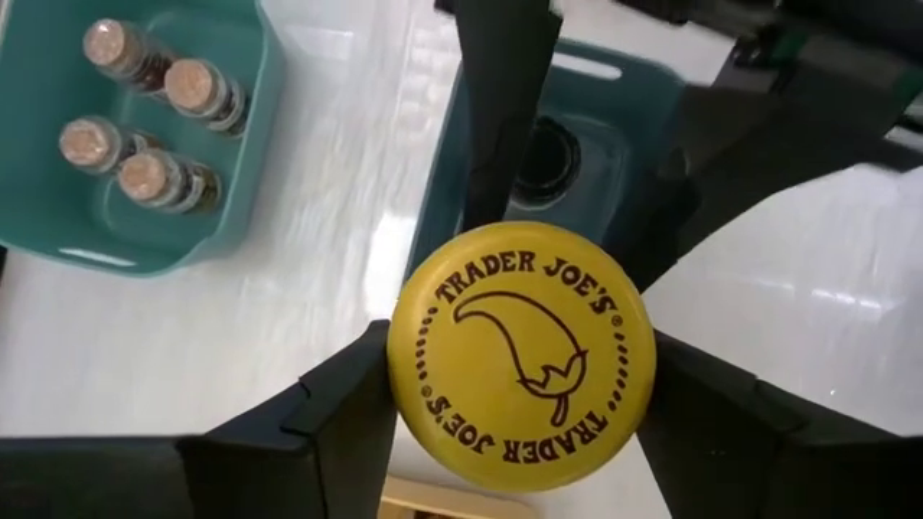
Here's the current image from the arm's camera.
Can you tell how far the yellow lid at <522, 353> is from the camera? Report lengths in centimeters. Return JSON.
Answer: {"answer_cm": 7.9}
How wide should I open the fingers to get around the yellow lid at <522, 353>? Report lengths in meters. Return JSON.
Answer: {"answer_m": 0.046}
